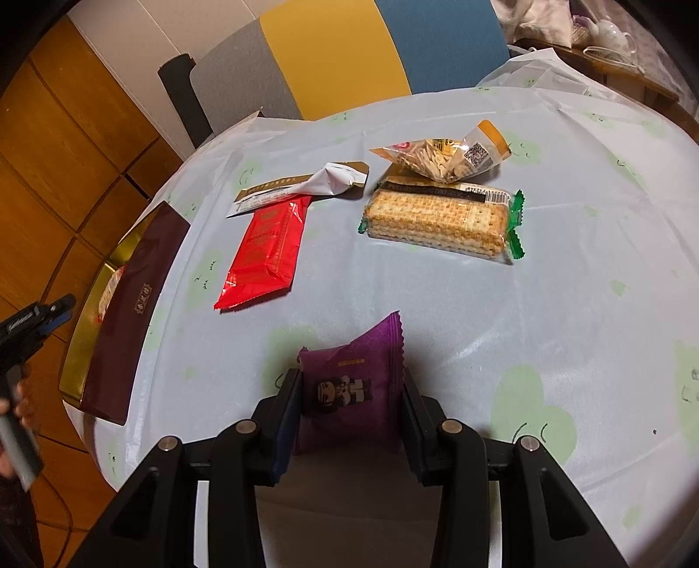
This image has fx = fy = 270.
i need the depth for pixel (230, 498)
1. 2.9 cm
2. 4.6 cm
2
Between pixel (510, 403) and pixel (230, 498), how far is it?
1. 53.3 cm
2. 11.3 cm
3. 24.5 cm
4. 5.2 cm
2
camera distance: pixel (513, 321) less than pixel (306, 242)?
1. No
2. Yes
2
So how far away from us is pixel (510, 403) in this picture?
1. 9.8 cm
2. 1.6 cm
3. 5.4 cm
4. 3.0 cm
1
I'd like the distance from the camera to pixel (414, 163).
1. 15.5 cm
2. 32.6 cm
3. 3.5 cm
4. 7.4 cm
1
